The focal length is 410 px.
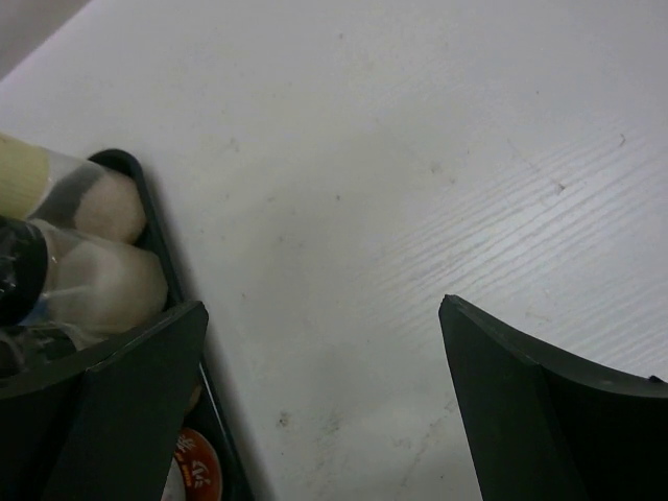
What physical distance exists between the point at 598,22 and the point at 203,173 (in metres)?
0.262

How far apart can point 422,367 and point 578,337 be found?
0.254 feet

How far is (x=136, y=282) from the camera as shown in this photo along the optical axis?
0.829 feet

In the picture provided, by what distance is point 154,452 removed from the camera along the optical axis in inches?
4.16

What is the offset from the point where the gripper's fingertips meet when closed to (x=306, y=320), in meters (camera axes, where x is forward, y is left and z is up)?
(0.098, 0.013, -0.021)

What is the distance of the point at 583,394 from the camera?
64 mm

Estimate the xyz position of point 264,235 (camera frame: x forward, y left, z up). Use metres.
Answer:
(0.269, 0.047, 0.012)

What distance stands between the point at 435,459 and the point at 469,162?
0.161m

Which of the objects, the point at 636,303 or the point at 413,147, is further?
the point at 413,147

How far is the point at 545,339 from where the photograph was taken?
0.201m

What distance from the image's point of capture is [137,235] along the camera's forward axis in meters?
0.290

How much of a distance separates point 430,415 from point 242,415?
4.44 inches

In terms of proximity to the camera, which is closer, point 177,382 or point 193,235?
point 177,382

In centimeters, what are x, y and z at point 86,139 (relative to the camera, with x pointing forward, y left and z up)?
(35.0, 21.5, 9.9)

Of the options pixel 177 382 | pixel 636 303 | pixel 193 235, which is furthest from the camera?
pixel 193 235

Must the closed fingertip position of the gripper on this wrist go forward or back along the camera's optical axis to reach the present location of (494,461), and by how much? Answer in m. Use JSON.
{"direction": "back", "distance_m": 0.048}

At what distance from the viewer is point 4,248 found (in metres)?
0.188

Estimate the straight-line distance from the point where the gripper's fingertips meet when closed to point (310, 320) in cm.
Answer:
9.9

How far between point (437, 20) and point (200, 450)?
11.71 inches

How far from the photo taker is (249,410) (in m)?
0.247

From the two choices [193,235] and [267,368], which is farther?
[193,235]

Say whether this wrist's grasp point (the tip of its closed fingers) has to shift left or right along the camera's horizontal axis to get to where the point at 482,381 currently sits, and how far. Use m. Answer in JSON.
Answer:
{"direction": "right", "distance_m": 0.044}

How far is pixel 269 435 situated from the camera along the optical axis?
240mm

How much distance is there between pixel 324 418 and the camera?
0.231m

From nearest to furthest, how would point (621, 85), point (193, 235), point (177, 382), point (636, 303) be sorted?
1. point (177, 382)
2. point (636, 303)
3. point (621, 85)
4. point (193, 235)

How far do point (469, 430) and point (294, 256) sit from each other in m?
0.161

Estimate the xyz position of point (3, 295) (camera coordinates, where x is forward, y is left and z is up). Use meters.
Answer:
(0.184, 0.151, -0.019)
